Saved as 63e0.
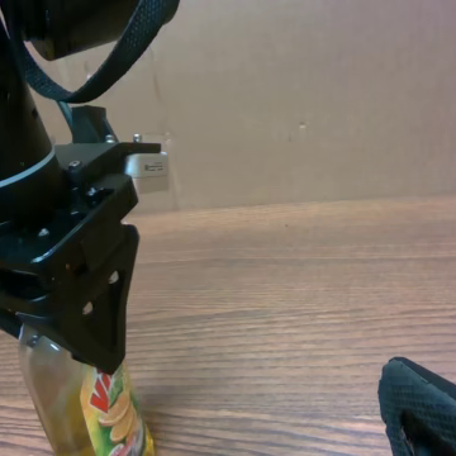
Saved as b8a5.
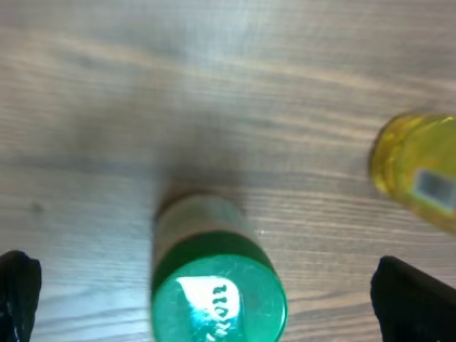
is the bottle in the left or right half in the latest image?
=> Right.
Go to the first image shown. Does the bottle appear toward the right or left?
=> Left.
